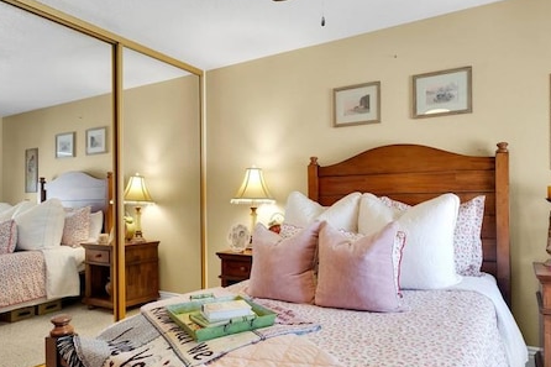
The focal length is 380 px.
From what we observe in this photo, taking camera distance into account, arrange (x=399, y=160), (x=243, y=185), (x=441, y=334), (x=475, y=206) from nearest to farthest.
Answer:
(x=441, y=334) → (x=475, y=206) → (x=399, y=160) → (x=243, y=185)

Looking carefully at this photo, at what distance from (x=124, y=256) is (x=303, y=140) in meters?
1.85

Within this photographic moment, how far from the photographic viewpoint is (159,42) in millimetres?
3445

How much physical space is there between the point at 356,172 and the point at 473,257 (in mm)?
1054

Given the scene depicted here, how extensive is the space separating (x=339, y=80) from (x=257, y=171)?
1046 mm

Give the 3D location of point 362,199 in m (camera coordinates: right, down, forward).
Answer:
(0.58, 0.11, 2.52)

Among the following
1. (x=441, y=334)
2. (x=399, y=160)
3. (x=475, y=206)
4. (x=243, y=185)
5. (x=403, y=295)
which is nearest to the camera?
(x=441, y=334)

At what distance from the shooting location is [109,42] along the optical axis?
324cm

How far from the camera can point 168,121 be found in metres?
3.79

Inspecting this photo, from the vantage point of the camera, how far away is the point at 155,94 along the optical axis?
12.1 ft

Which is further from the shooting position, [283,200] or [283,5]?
[283,200]

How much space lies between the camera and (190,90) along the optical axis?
13.2 feet

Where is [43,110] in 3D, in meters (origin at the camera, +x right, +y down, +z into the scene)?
(-1.73, -0.54, 2.92)

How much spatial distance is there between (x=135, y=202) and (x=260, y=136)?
1296 millimetres

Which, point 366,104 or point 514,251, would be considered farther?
point 366,104

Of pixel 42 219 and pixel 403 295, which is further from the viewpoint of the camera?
pixel 42 219

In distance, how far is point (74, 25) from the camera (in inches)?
116

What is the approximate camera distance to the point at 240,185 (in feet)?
12.5

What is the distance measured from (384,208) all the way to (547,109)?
1.27 metres

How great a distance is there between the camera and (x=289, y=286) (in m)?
1.88

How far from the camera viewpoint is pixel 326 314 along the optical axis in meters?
1.64

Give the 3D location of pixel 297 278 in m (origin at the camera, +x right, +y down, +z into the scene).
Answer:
(0.11, 0.48, 1.89)

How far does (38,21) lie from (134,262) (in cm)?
197
